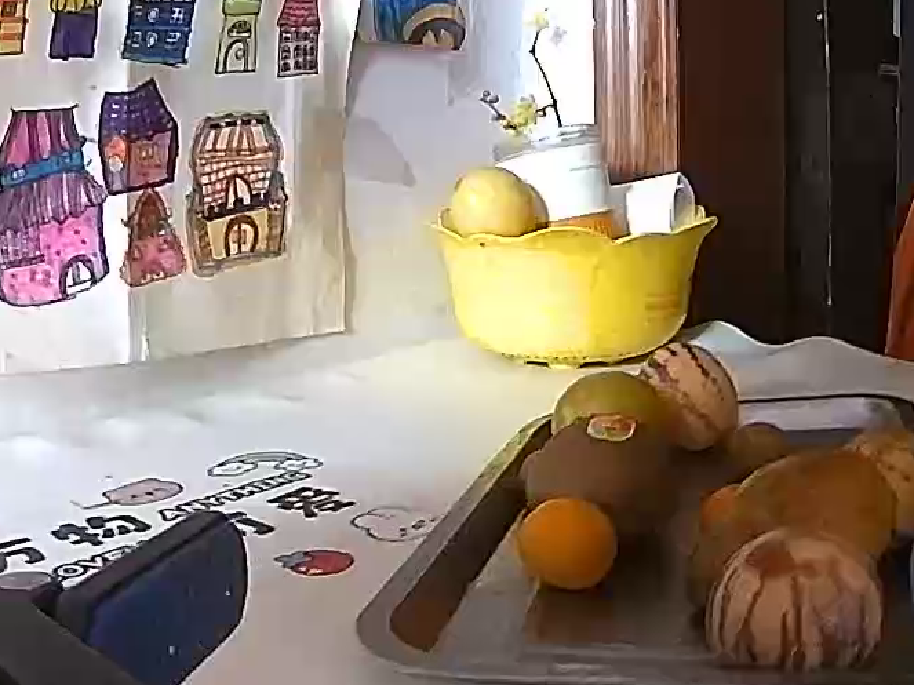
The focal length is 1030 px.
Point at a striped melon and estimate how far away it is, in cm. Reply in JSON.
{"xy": [791, 601], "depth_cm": 27.2}
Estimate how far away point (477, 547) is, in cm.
39.5
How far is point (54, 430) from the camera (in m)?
0.543
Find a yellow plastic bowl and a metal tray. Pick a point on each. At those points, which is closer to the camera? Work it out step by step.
Yellow plastic bowl: at (570, 297), depth ≈ 69.3 cm
Metal tray: at (463, 608), depth ≈ 35.0 cm
Comparison: 35.0 < 69.3
Closer: metal tray
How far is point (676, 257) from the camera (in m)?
0.717
